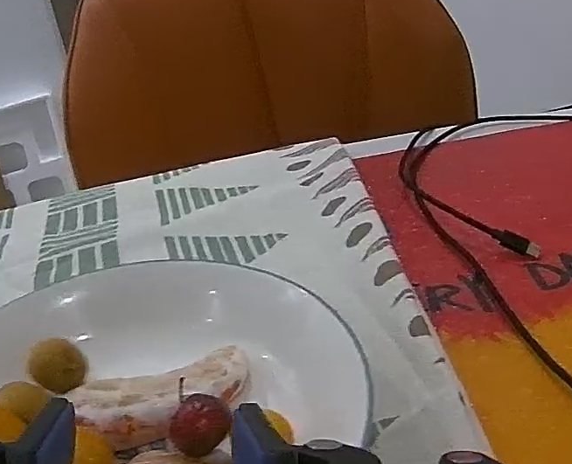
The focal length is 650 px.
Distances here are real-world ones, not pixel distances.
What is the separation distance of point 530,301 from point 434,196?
0.423ft

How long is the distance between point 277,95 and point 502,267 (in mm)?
487

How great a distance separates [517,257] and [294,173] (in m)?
0.18

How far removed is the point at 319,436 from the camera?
0.23m

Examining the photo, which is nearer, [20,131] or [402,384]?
[402,384]

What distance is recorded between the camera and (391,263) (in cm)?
32.5

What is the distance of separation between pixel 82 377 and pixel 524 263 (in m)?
0.24

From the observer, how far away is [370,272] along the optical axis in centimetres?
33.0

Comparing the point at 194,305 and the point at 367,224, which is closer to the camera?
the point at 194,305

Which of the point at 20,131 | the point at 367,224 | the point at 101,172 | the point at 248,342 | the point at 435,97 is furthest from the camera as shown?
the point at 20,131

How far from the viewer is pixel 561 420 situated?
25.3 centimetres

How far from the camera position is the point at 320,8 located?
759 millimetres

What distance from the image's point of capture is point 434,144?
1.670ft

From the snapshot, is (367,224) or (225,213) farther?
(225,213)

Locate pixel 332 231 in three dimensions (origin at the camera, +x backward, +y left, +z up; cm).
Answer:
(-38.4, -2.8, 0.1)

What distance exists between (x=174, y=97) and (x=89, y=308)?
0.45m

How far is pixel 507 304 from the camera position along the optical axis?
31.9 centimetres

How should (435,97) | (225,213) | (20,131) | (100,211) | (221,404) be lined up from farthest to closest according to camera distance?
(20,131), (435,97), (100,211), (225,213), (221,404)

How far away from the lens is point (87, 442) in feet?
0.74

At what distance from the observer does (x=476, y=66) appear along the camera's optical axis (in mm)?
1364

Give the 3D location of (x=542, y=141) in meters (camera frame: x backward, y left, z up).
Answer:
(-0.491, -0.207, 0.071)

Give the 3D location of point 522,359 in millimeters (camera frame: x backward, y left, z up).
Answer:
(-288, -113, -57)

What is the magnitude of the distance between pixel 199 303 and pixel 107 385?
6.0 centimetres
